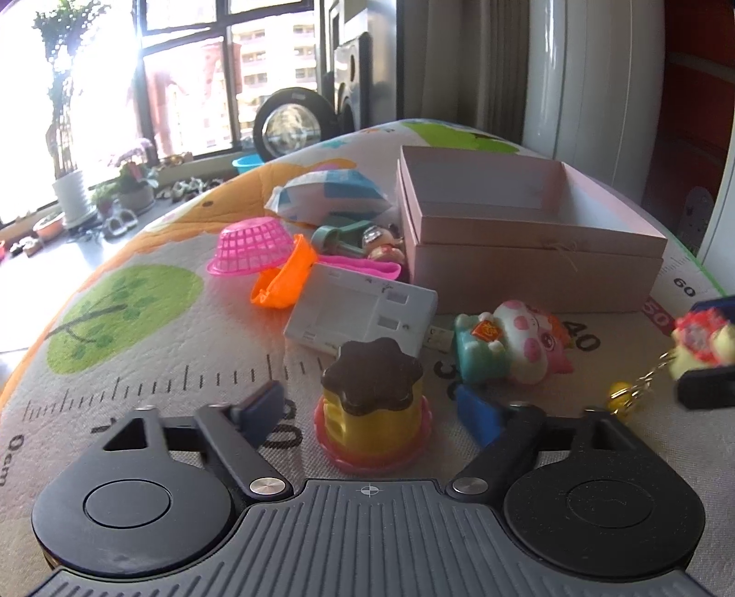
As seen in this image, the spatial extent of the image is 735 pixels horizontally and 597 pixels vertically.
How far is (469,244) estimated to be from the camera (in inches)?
7.62

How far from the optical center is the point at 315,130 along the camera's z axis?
1538 millimetres

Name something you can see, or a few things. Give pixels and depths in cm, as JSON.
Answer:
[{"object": "mat", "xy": [138, 367], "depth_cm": 18.1}, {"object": "pudding toy", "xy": [373, 406], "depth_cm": 11.7}, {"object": "pink-and-white squishy animal toy", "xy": [519, 341], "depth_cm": 16.2}, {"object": "pink basket", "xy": [252, 246], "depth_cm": 24.6}, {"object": "open pink box", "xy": [524, 230], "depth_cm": 18.1}]

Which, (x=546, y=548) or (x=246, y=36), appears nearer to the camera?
(x=546, y=548)

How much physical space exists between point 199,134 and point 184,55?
0.658m

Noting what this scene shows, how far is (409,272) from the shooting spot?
0.232 m

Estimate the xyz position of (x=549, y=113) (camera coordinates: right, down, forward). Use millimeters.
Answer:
(377, -400, 570)

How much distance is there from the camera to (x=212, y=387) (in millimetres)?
174

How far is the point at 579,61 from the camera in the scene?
44.6 centimetres

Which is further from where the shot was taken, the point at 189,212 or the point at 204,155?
the point at 204,155

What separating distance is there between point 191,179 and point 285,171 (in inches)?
82.98

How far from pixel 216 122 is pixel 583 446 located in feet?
8.950

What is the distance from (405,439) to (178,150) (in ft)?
9.134

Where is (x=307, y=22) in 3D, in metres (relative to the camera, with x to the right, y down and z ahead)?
(-0.432, -1.945, 1.756)

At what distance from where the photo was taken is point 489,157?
334 mm

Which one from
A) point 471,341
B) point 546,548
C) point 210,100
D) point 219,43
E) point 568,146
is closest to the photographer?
point 546,548

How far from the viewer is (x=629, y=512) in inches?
1.63

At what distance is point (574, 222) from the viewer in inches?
12.51
